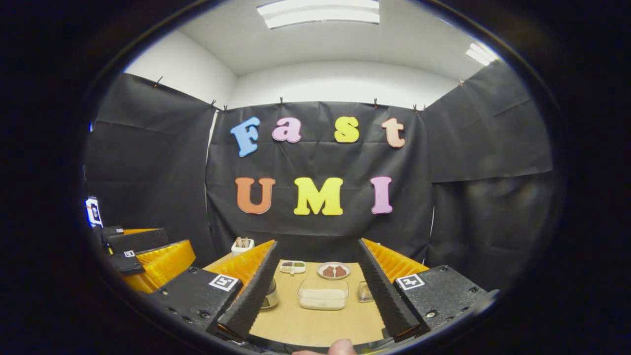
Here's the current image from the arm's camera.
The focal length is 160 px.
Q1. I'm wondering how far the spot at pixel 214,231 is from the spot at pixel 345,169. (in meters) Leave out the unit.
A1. 1.232

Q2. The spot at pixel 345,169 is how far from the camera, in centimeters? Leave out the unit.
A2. 116.5

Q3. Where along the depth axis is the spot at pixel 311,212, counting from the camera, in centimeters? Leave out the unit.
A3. 112.4

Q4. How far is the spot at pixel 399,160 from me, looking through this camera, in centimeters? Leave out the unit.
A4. 112.3

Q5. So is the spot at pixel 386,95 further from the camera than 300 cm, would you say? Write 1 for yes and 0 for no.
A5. 0

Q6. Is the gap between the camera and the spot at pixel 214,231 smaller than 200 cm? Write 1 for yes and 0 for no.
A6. 1

